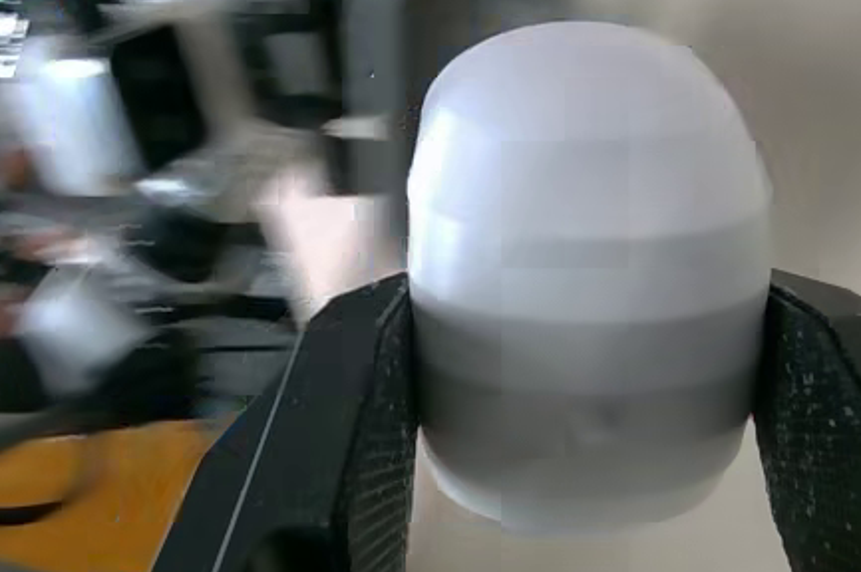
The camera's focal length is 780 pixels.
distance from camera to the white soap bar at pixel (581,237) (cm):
7.8
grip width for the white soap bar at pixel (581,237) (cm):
4.0
